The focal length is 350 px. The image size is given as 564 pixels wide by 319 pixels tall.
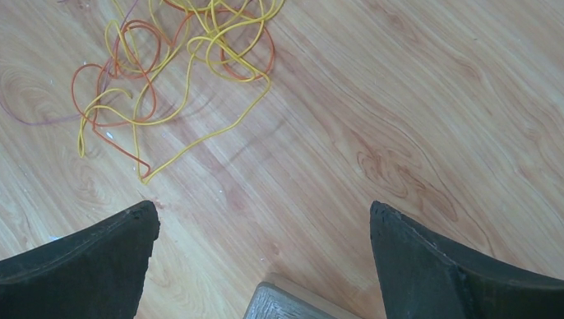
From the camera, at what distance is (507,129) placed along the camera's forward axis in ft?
0.797

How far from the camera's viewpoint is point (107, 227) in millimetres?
109

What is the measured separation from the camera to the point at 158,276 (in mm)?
298

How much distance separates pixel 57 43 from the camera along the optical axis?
321mm

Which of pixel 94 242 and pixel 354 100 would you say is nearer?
pixel 94 242

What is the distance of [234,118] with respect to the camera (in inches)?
11.20

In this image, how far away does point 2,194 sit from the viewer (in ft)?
1.096

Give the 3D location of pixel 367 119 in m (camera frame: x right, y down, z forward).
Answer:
(0.063, -0.029, 0.263)

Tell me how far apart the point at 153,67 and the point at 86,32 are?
0.079 metres

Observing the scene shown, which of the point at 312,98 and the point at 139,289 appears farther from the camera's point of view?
the point at 312,98

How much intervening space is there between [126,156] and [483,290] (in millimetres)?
297

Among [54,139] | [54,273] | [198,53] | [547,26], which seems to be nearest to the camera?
[54,273]

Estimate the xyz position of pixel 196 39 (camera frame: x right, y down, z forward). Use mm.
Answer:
(-70, -98, 290)

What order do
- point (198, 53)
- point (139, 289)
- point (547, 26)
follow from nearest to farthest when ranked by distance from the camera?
1. point (139, 289)
2. point (547, 26)
3. point (198, 53)

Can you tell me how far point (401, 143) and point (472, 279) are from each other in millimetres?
197

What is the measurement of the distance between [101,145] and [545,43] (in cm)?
35.0

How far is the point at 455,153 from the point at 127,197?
0.266 meters

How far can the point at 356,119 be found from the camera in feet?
0.867

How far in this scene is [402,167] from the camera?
257 mm

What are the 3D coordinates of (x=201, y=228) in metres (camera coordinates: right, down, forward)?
(-0.067, 0.058, 0.290)

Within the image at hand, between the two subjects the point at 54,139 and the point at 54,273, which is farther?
the point at 54,139

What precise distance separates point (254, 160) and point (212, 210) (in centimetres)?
5.4

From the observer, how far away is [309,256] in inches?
10.67
